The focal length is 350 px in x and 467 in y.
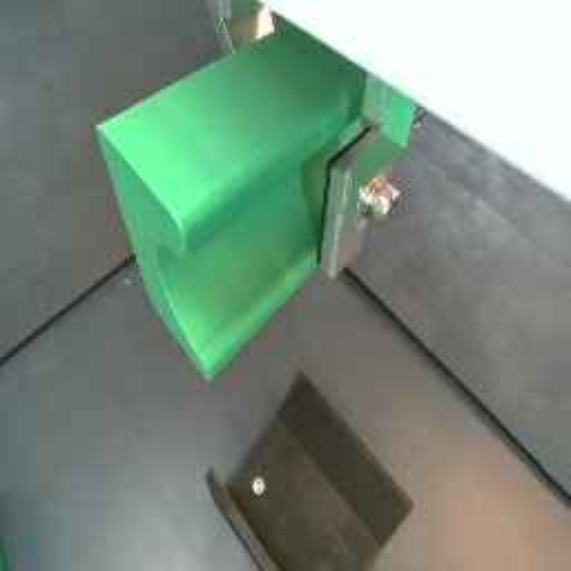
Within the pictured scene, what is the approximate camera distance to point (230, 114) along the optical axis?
0.333 feet

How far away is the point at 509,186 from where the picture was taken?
1.077ft

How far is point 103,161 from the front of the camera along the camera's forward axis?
359 millimetres

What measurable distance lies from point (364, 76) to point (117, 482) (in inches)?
11.88

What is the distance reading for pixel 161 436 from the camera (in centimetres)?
31.4

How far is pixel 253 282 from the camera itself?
0.468 ft

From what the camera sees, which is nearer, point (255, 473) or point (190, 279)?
point (190, 279)

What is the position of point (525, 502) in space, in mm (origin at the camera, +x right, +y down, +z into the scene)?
(223, 146, 313)

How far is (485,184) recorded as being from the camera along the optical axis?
33.7cm

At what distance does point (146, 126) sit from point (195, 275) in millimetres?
43

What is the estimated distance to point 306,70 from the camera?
11.4cm

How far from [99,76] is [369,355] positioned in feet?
1.145

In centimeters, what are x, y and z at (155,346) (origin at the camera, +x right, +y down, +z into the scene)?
(-12.4, 4.4, 34.9)

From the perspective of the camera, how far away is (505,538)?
29.9 centimetres

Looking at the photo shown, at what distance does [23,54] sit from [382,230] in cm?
36.8

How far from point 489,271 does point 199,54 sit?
36.2 cm

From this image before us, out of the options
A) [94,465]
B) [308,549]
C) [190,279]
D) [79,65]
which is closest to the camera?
[190,279]

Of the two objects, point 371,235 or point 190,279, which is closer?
point 190,279

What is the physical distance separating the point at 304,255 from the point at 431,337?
0.258 meters

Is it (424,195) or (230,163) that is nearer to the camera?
(230,163)

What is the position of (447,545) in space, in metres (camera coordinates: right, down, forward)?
(0.143, 0.164, 0.294)

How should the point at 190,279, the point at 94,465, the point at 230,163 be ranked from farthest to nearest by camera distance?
1. the point at 94,465
2. the point at 190,279
3. the point at 230,163

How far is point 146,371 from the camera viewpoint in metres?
0.339
